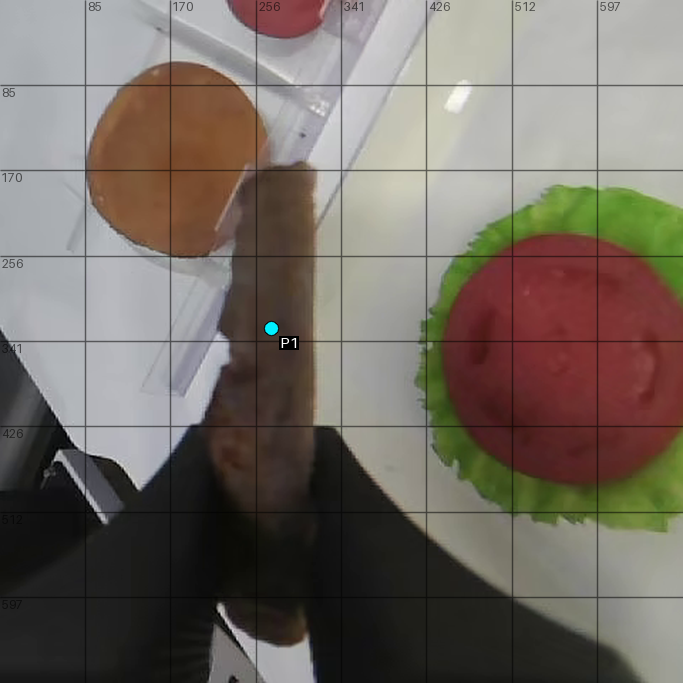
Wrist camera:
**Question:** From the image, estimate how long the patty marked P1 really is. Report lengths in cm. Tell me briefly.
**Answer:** 7.5 cm or so.

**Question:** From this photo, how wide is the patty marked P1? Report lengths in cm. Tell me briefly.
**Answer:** Looks like 1.6 cm.

